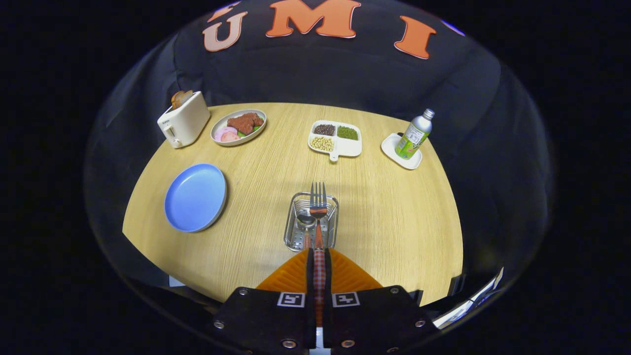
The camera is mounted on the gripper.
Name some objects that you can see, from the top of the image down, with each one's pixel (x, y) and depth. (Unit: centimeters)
1. brown meat: [244, 124]; 44.1 cm
2. plate of food: [239, 127]; 43.9 cm
3. green bottle: [420, 127]; 32.1 cm
4. plate of food: [334, 139]; 43.4 cm
5. white divided tray: [346, 147]; 42.0 cm
6. blue plate: [196, 197]; 31.4 cm

